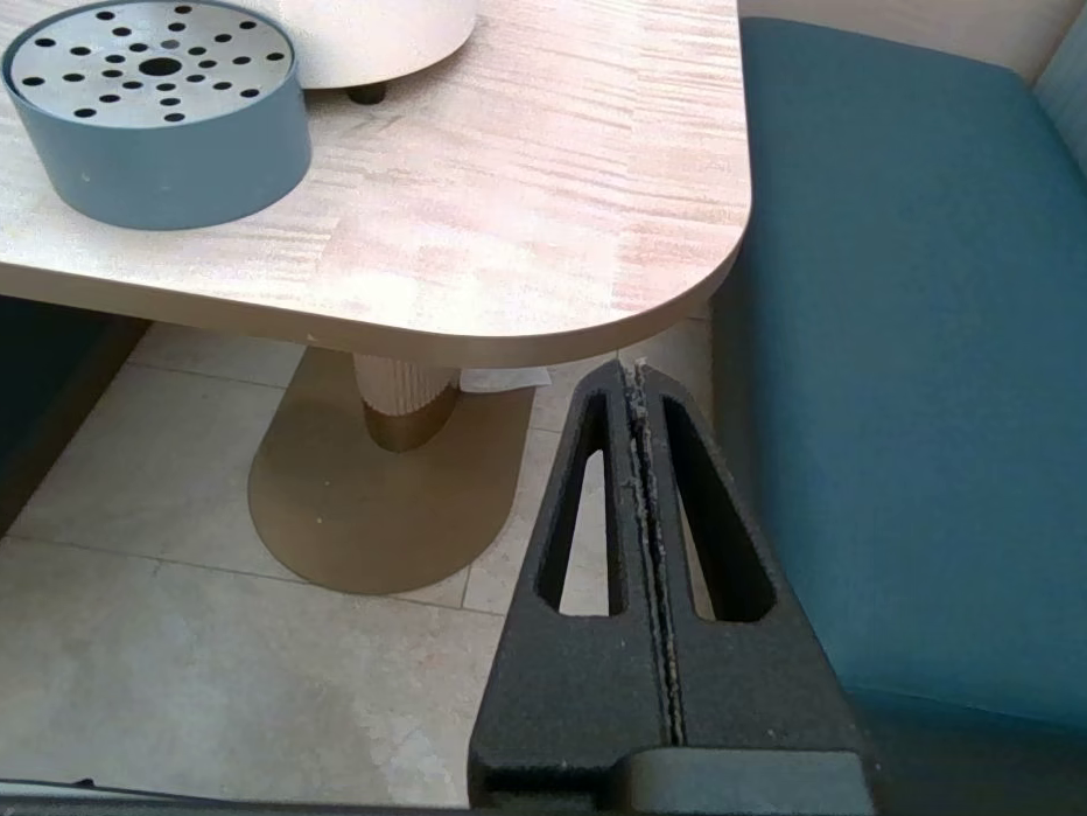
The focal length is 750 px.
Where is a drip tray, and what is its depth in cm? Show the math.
Location: (159, 111)
Edges: (30, 138), (300, 85)
Apparent size = √((300 - 30)² + (138 - 85)²) = 275 px
Actual size ≈ 11.2 cm
Depth = focal length · actual size / apparent size = 750 · 11.2 / 275 = 30.5 cm
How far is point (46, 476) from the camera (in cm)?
106.5
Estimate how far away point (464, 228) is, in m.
0.360
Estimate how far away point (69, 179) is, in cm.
31.2
